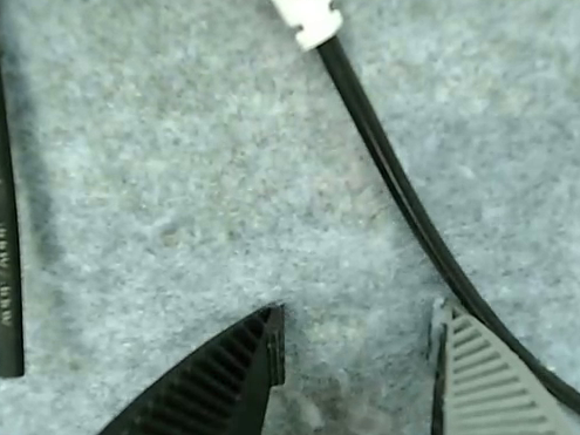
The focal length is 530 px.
Query: closer one? the point at (293, 315) / the point at (362, 13)
Result: The point at (362, 13)
Query: closer one? the grey tabletop @ (174, 196) / the point at (468, 400)
Result: The point at (468, 400)
Query: Find the real distance, not the image one, between the point at (362, 13) and the grey tabletop @ (174, 196). (Unit: cm)
Result: 5.2 cm
